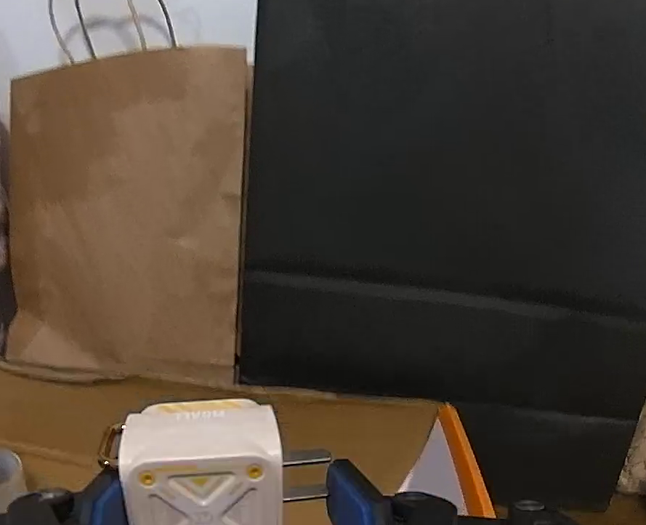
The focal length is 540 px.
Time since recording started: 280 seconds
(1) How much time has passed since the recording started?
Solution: 280 seconds
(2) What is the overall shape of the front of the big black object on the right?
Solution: Roughly rectangular
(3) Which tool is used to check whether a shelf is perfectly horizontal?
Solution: A spirit level
(4) In three-dimensional space, how far apart are the spot near (200, 489) and the spot at (466, 220)?
Solution: 21.2 cm
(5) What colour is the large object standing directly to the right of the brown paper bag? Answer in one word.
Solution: Black
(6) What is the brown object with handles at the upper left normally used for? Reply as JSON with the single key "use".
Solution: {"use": "carrying things"}
